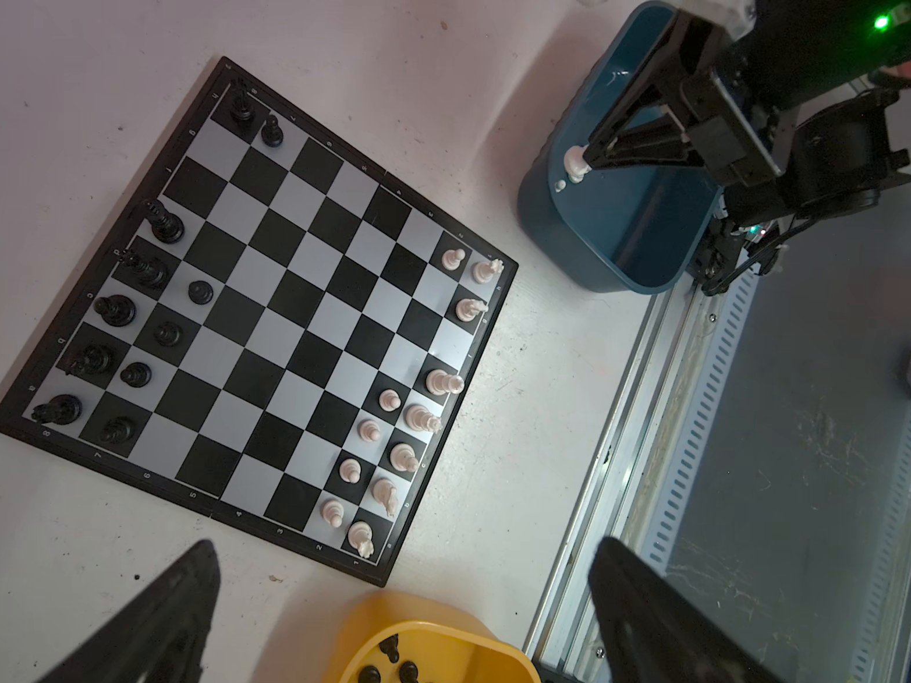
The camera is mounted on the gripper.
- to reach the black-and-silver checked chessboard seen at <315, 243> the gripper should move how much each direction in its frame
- 6.3 cm left; 1.6 cm up; 24.3 cm forward
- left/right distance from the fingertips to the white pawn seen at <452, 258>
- 4.6 cm right
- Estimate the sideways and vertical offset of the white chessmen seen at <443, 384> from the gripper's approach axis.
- 3.5 cm right; 7.2 cm down
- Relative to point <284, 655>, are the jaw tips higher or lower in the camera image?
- higher
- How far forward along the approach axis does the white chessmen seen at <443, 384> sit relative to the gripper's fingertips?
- 19.1 cm
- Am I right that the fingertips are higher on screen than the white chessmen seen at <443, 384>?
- no
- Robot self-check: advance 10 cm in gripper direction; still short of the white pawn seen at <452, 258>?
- yes
